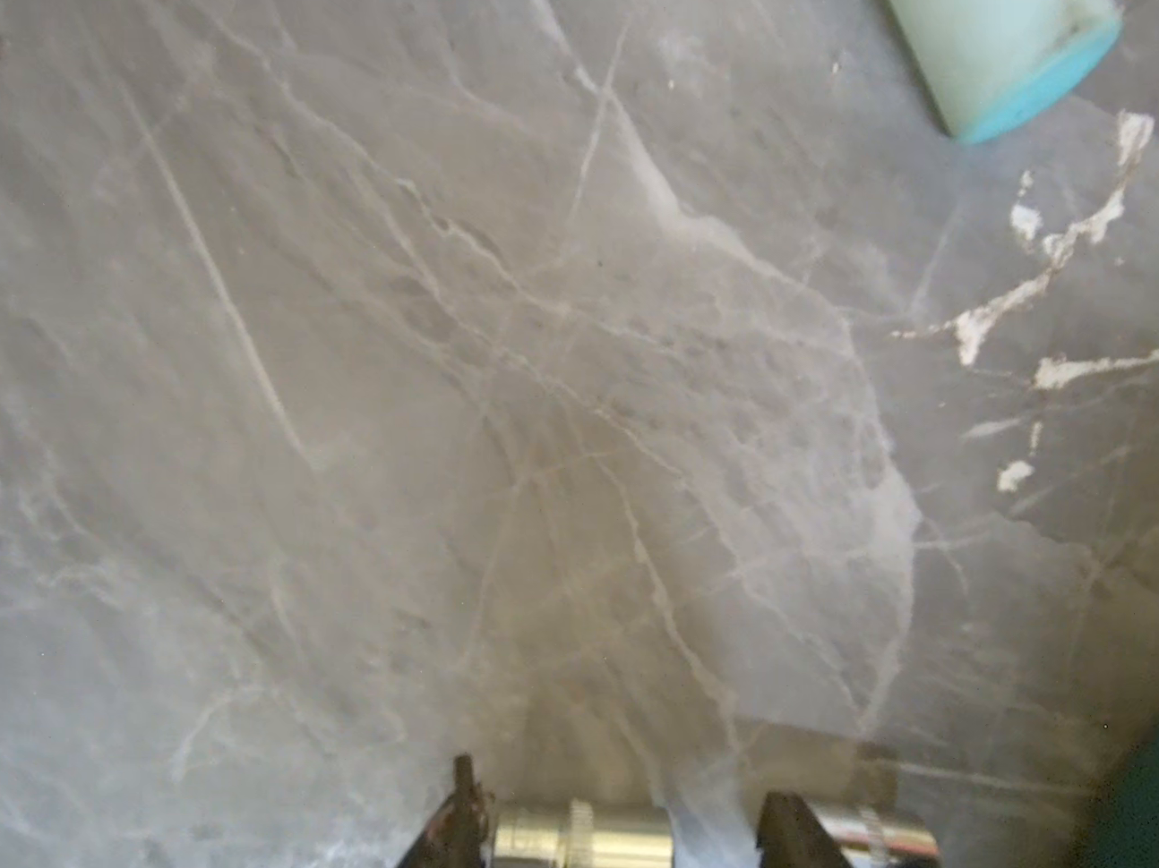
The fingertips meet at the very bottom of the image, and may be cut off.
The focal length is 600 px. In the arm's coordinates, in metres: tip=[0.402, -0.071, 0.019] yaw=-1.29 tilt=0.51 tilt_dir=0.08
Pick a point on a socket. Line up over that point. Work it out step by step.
Socket: pixel (582, 864)
Spot straight below the gripper: (608, 806)
Gap right in the image: about -0.005 m
Gap up in the image: about -0.006 m
Image right, in the arm's axes = (cos(yaw), sin(yaw)) = (cos(-1.29), sin(-1.29)) = (0.277, -0.961)
Image up, in the arm's axes = (-sin(yaw), cos(yaw)) = (0.961, 0.277)
Move = gap right * image right + gap up * image up = -0.005 * (0.277, -0.961) + (-0.006) * (0.961, 0.277) = (-0.007, 0.003) m
New position = tip + move = (0.402, -0.071) + (-0.007, 0.003) = (0.395, -0.068) m
Distance to move = sqrt((-0.007)^2 + 0.003^2) = 0.008 m
Lined up already (within 0.02 m)? 0.008 < 0.02, so yes
